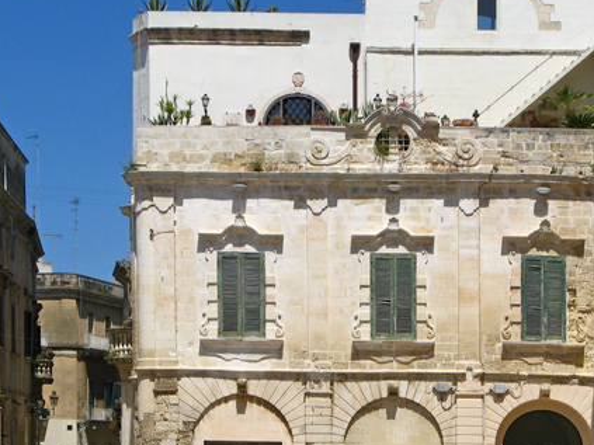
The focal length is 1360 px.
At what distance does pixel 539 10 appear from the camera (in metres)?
37.1

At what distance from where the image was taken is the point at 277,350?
102ft

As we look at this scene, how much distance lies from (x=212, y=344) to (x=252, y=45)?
9292 mm

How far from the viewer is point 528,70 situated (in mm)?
36772

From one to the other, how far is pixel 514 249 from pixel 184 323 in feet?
25.7

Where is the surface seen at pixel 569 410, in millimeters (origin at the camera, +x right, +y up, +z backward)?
(6277, -4335, -31031)

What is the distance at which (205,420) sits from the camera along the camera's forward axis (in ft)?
102

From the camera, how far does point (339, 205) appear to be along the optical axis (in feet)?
103

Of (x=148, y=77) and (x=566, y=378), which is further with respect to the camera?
(x=148, y=77)

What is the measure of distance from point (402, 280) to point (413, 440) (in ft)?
12.1

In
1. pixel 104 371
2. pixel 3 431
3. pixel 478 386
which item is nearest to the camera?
pixel 478 386

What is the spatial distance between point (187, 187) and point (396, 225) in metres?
4.92

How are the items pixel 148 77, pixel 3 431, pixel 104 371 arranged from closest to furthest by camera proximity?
1. pixel 148 77
2. pixel 3 431
3. pixel 104 371

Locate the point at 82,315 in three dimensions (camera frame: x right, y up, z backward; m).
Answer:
(-11.94, -5.16, -75.92)

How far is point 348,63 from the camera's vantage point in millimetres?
36983

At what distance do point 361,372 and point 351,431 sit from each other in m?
1.39

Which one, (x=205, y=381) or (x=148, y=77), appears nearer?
(x=205, y=381)

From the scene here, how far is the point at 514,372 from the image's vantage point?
30992 millimetres

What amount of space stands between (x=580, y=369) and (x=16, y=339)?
28170 millimetres

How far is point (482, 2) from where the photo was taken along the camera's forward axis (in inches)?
1469

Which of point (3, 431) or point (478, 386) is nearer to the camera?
point (478, 386)

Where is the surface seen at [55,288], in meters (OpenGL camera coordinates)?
(-13.38, -3.67, -75.83)

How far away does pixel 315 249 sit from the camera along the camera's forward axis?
103ft
